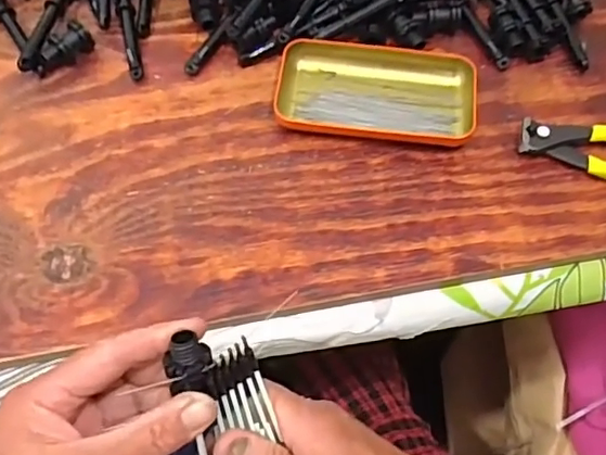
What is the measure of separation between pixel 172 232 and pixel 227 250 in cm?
3.9

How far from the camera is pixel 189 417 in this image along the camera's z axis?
288 mm

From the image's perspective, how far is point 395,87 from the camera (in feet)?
1.53

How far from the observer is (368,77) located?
1.545ft

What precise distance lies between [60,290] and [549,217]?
32.9 centimetres

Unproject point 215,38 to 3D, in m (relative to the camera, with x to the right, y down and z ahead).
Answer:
(-0.068, -0.147, 0.480)

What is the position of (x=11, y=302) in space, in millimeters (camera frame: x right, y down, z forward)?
(-182, 47, 390)

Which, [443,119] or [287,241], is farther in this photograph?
[443,119]

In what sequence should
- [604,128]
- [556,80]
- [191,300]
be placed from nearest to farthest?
[191,300] < [604,128] < [556,80]

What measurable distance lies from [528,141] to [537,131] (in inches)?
0.43

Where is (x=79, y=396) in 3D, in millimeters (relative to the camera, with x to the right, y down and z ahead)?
(-104, 79, 288)

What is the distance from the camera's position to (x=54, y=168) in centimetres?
43.7

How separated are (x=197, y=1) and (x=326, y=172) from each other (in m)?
0.18

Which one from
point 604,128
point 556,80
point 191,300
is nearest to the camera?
point 191,300

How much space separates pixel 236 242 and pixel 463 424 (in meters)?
0.66

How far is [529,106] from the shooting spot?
18.12 inches

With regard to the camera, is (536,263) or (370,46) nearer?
(536,263)

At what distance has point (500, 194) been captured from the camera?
0.42 m

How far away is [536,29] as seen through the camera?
0.48 meters

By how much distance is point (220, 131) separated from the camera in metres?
0.45

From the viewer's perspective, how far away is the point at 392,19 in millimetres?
478

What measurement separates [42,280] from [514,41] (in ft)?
1.26
